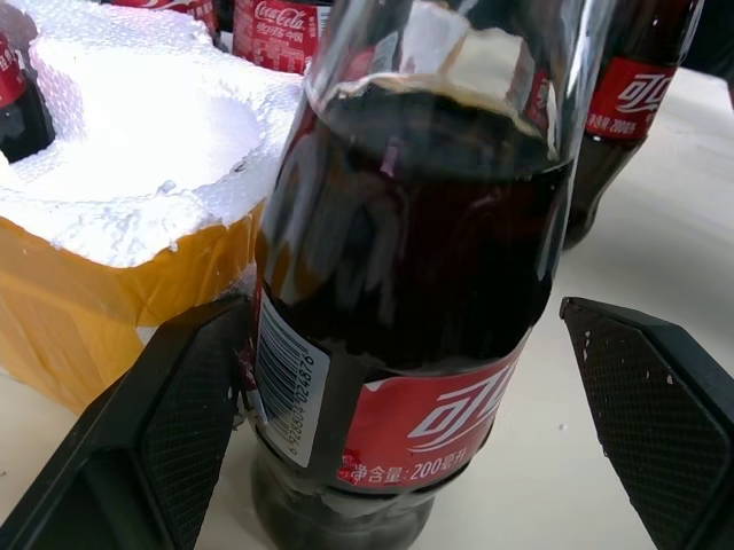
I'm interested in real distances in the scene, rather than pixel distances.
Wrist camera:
From pixel (677, 529) to pixel (122, 203) it is 108 mm.
The range from the camera to pixel (82, 55) is 141 mm.
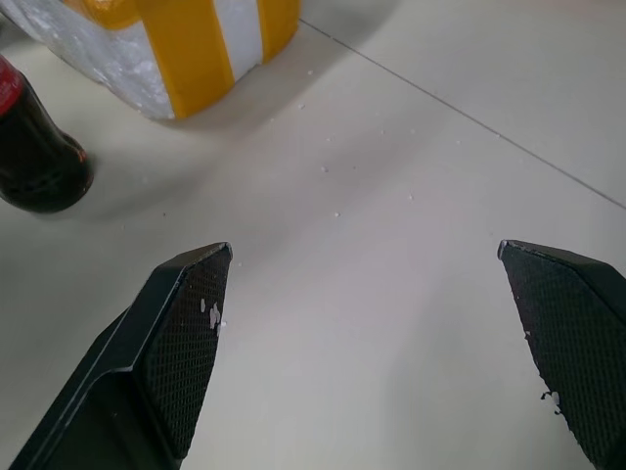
From pixel (217, 327) to pixel (384, 411) it is 131 mm.
The range from the camera to pixel (428, 118) is 304 mm.
